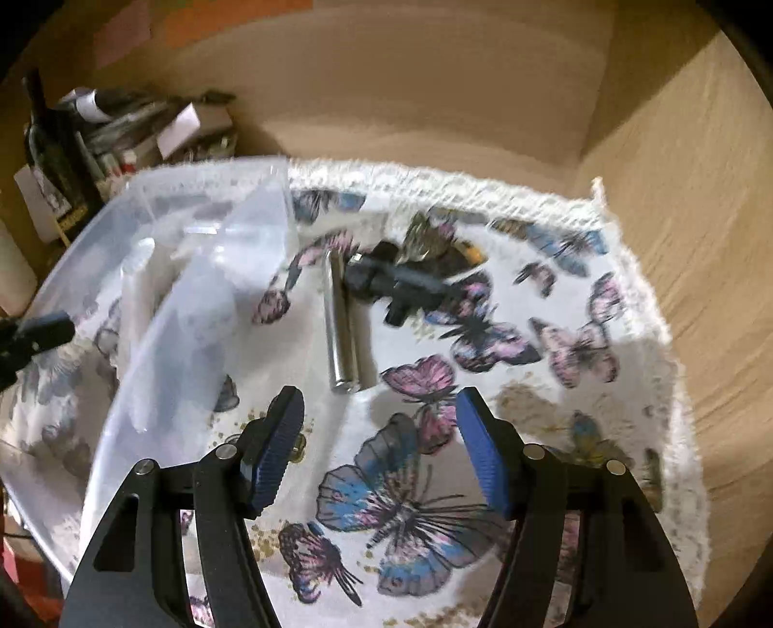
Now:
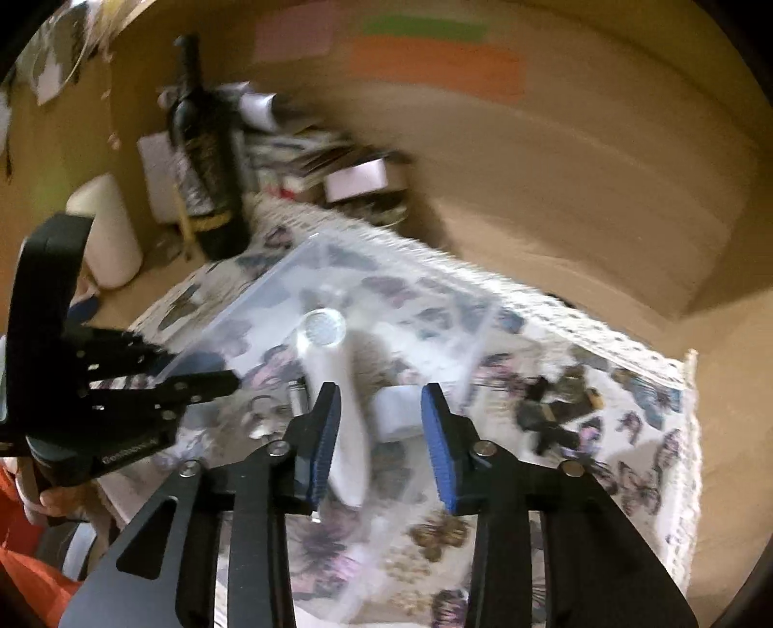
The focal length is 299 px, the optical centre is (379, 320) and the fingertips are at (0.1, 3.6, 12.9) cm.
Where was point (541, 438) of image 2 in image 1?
[396, 307]
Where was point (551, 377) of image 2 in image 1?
[400, 239]
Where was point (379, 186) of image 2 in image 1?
[197, 127]
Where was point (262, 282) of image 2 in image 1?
[81, 238]
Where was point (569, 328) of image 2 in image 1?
[421, 190]
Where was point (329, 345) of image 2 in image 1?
[137, 268]
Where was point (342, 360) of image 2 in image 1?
[147, 277]
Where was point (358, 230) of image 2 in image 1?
[168, 167]
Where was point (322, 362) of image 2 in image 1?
[129, 285]
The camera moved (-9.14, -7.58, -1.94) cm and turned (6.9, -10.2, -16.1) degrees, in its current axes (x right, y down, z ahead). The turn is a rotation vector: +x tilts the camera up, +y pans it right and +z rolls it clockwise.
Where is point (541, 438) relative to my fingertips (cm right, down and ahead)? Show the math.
In image 1: (396, 307)
Lens distortion: too large to triangulate
Depth by eye ≈ 20.7 cm
Right of the camera ≈ 13.4 cm
Down from the camera ≈ 9.7 cm
From the fingertips = (right, down, depth) − fingertips = (13.4, 9.7, 20.7) − (0.1, 3.6, 12.9) = (13.3, 6.1, 7.8) cm
Between the fingers? no
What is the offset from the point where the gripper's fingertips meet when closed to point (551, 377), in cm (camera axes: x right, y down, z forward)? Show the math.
In image 1: (400, 239)
Lens distortion: too large to triangulate
Depth by eye ≈ 24.6 cm
Right of the camera ≈ 16.3 cm
Down from the camera ≈ 5.3 cm
From the fingertips = (right, down, depth) − fingertips = (16.3, 5.3, 24.6) − (0.1, 3.6, 12.9) = (16.2, 1.7, 11.7) cm
Between the fingers? no
